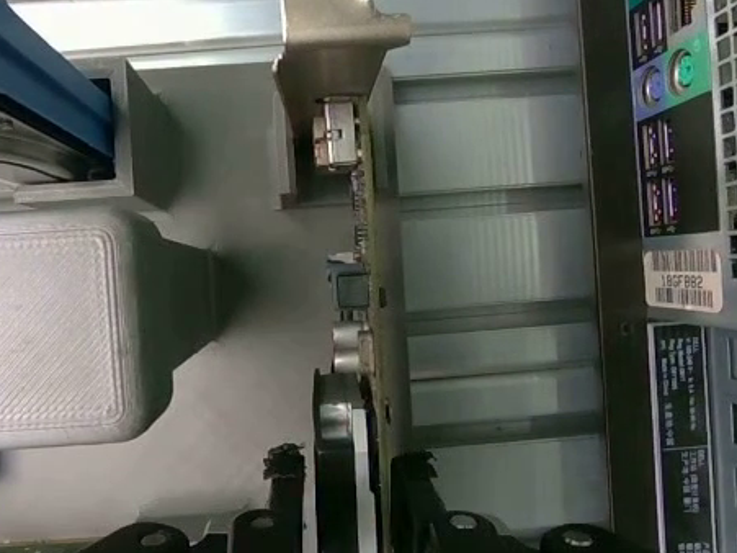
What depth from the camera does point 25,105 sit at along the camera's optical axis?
0.118 meters

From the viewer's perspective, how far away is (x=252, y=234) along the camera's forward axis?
8.41 inches

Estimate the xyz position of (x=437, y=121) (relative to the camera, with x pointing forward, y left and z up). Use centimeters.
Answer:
(22.4, -2.3, 5.3)

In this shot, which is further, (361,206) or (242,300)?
(242,300)

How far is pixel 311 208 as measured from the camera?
0.216 metres

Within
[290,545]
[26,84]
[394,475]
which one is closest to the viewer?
[290,545]

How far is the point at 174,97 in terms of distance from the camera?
21.1 centimetres

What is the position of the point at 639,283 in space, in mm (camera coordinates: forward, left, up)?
(214, -87, -2)

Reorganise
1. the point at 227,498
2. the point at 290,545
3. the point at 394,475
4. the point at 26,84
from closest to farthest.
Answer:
the point at 290,545
the point at 26,84
the point at 394,475
the point at 227,498

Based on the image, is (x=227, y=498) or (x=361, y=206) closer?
(x=361, y=206)

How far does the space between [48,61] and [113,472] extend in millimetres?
138

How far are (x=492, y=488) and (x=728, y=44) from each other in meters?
0.152

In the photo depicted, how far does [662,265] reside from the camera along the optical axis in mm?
204

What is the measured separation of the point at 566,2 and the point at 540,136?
0.047 m

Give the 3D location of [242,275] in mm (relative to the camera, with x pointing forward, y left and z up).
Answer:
(213, 42, 0)

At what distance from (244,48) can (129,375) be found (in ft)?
0.557

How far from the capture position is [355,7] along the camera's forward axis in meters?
0.096

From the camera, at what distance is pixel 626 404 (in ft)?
0.710

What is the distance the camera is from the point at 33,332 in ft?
0.235

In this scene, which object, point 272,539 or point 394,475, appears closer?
point 272,539

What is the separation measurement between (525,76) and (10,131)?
0.547 ft

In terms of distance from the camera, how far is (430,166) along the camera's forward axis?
0.224m

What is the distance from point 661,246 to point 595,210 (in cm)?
2.2
